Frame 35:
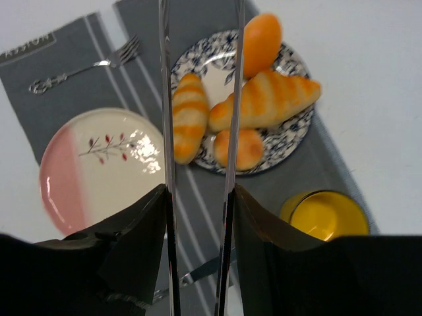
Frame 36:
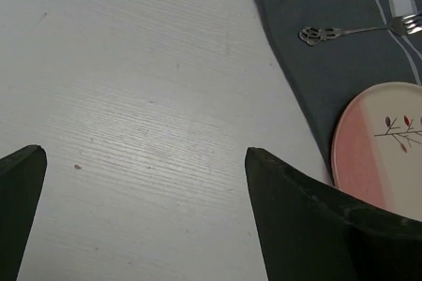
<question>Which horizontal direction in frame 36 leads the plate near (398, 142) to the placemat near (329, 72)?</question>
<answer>left</answer>
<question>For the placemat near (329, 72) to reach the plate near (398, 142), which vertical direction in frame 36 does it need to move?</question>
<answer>down</answer>
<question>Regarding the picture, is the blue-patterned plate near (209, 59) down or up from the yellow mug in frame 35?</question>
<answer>up</answer>
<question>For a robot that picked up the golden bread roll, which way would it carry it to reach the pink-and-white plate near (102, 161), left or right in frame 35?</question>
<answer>left</answer>
